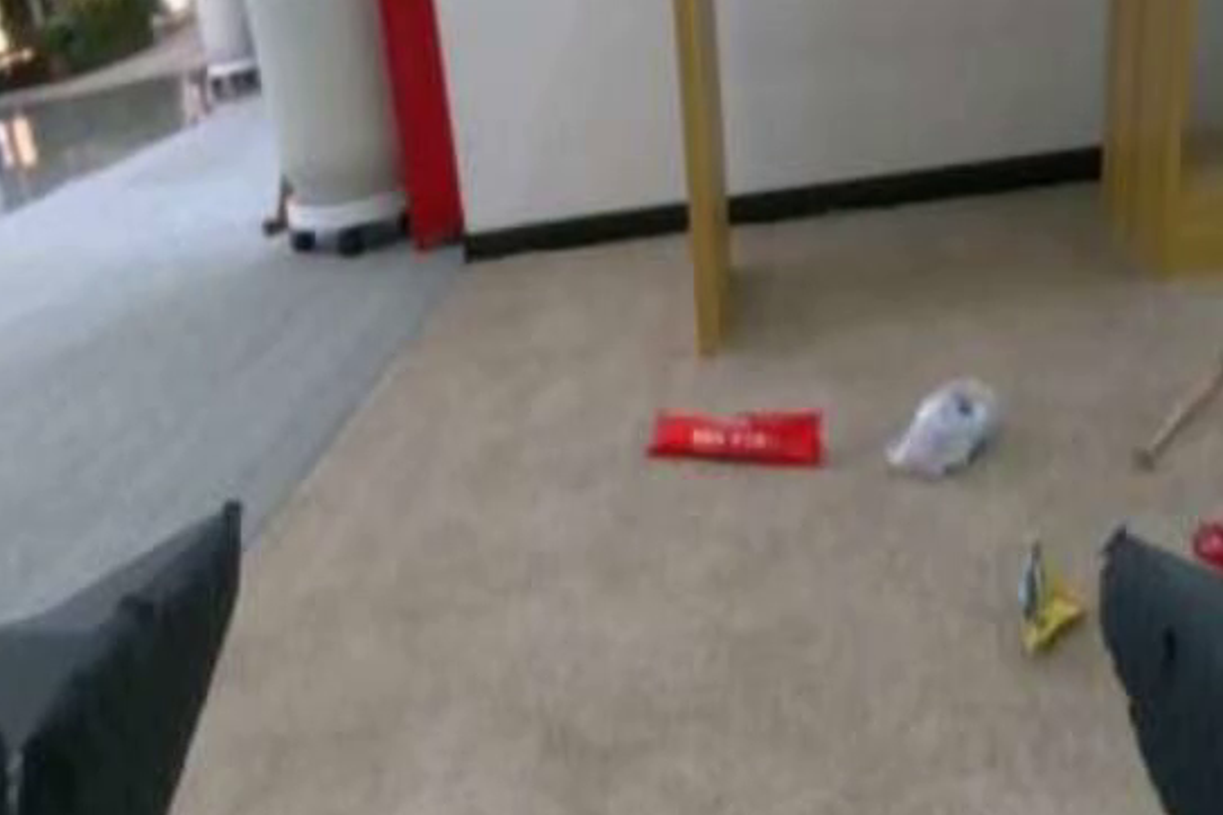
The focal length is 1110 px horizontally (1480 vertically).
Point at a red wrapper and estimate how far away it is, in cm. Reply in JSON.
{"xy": [762, 437], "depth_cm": 132.1}
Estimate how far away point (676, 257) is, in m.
2.08
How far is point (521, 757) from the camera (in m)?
0.97
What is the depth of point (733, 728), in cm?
95.1
